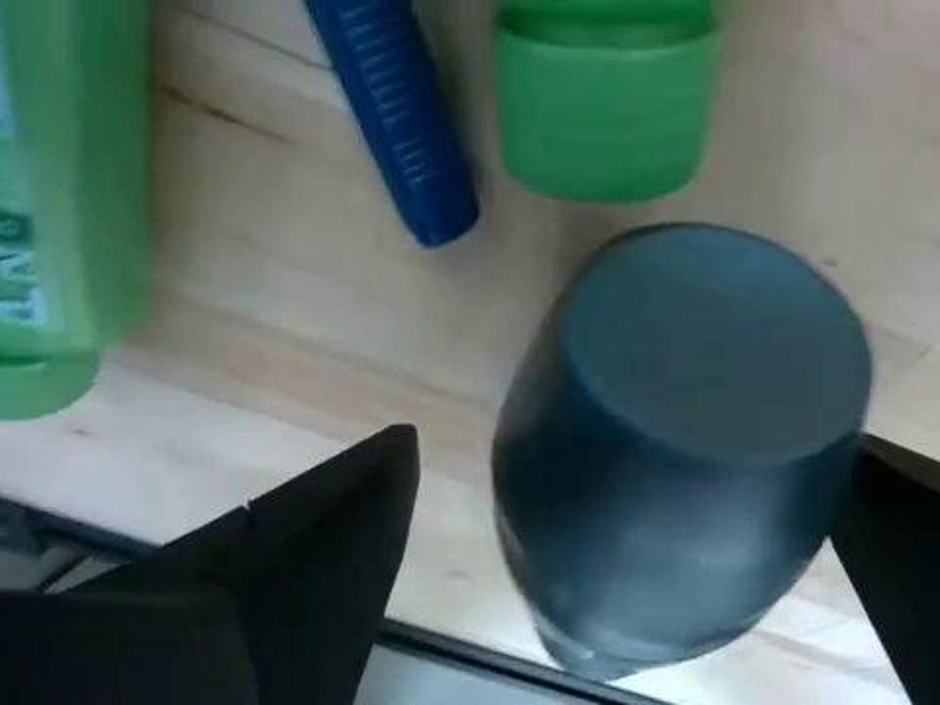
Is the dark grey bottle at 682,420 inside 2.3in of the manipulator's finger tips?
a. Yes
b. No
a
